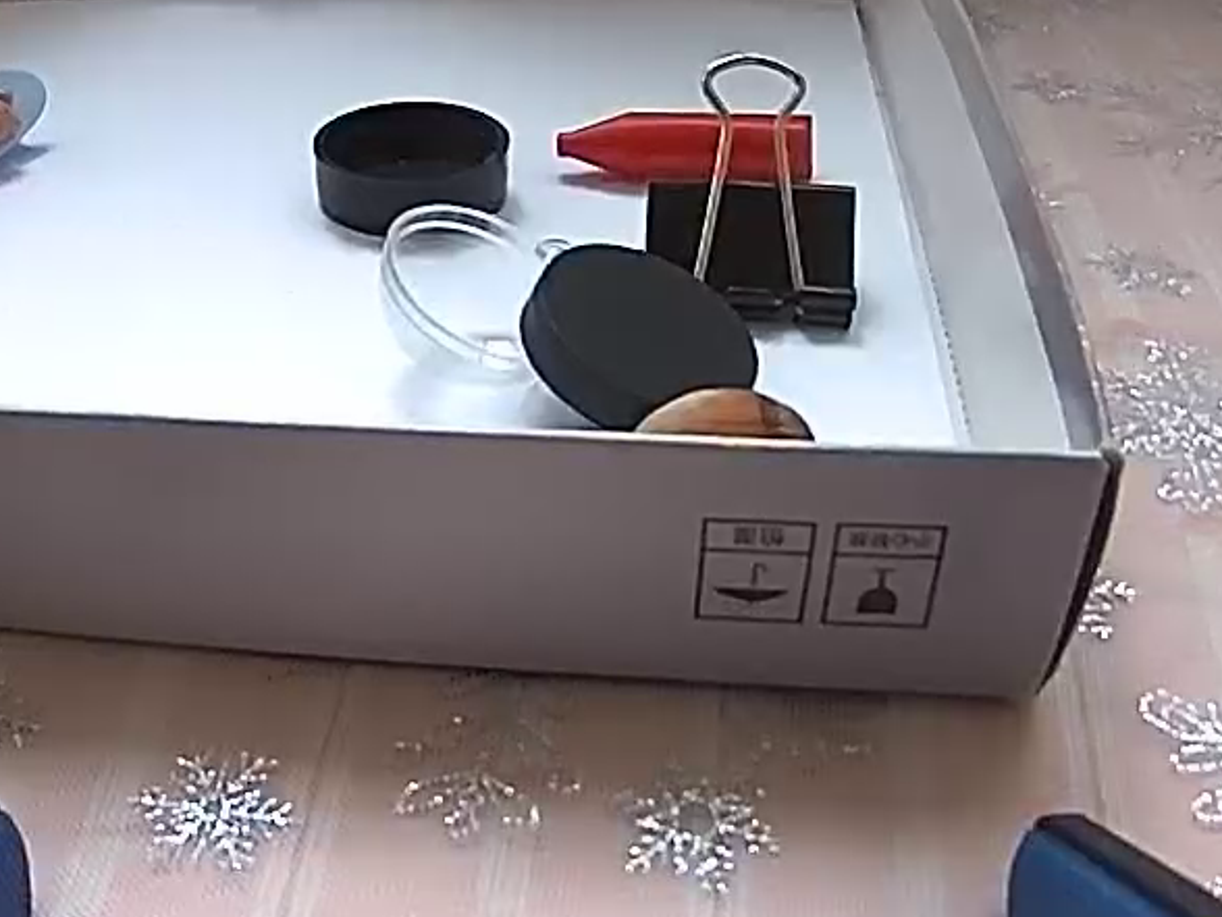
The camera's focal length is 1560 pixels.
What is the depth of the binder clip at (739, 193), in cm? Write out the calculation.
Real size: about 3.2 cm
Endpoints: (647, 193), (853, 193)
Apparent size = 853 - 647 = 206 px
Depth = focal length * real size / apparent size = 1560 * 3.2 / 206 = 24.2 cm
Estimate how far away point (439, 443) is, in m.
0.157
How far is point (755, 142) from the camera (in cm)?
27.0
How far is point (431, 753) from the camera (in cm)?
17.0
